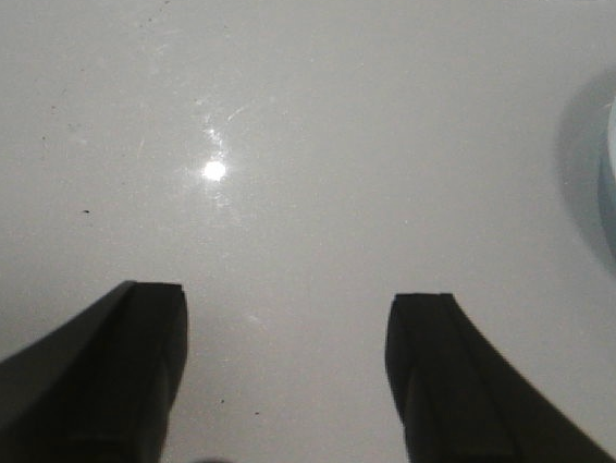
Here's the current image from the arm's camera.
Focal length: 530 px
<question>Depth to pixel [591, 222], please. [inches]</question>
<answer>Around 11.3 inches.</answer>
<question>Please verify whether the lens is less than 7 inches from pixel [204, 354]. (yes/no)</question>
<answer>no</answer>
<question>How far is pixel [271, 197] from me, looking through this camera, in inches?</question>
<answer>That's 11.1 inches.</answer>
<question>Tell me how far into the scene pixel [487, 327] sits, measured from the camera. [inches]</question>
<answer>10.3 inches, roughly.</answer>
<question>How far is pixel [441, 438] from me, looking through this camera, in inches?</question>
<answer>I'd estimate 3.0 inches.</answer>
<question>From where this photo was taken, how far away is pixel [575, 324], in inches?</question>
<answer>10.4 inches, roughly.</answer>
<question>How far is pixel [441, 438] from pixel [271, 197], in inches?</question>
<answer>They're about 8.4 inches apart.</answer>
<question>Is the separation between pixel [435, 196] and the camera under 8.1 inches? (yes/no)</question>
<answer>no</answer>
